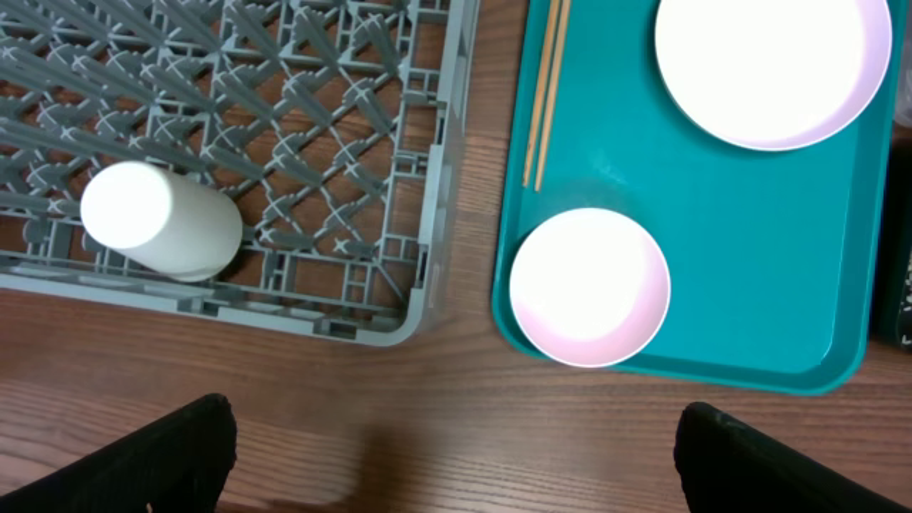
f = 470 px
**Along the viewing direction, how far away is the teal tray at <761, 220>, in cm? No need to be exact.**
39 cm.

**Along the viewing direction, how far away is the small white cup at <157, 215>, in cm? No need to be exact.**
28 cm.

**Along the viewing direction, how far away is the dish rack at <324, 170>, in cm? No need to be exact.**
40 cm.

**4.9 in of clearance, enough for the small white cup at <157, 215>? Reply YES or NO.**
YES.

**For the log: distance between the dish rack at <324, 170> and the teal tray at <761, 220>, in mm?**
376 mm.

